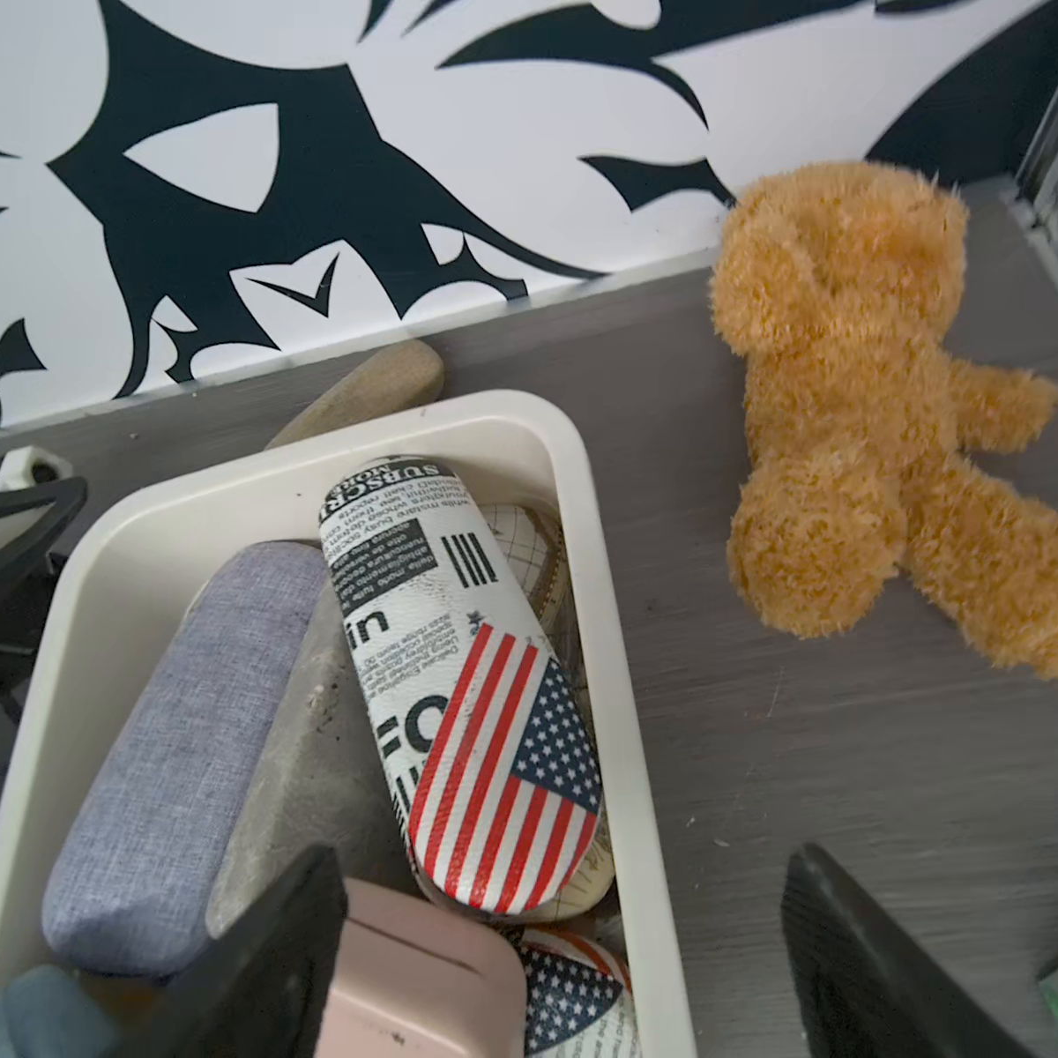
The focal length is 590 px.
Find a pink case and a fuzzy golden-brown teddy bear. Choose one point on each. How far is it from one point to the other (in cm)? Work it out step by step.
Pink case: at (429, 979), depth ≈ 14.6 cm
Fuzzy golden-brown teddy bear: at (841, 262), depth ≈ 33.8 cm
Difference in the image plane ≈ 31.1 cm
Depth difference = 33.8 - 14.6 = 19.2 cm
Distance = √(difference in the image plane² + depth difference²) = √(31.1² + 19.2²) = 36.5 cm
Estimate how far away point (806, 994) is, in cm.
8.9
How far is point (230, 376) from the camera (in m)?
0.57
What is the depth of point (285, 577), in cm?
26.5
